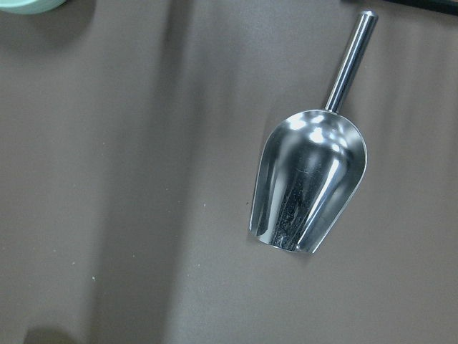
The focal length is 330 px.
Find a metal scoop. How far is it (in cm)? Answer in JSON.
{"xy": [312, 166], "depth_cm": 32.8}
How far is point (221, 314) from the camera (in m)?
0.353
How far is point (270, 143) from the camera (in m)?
0.317
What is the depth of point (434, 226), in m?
0.352
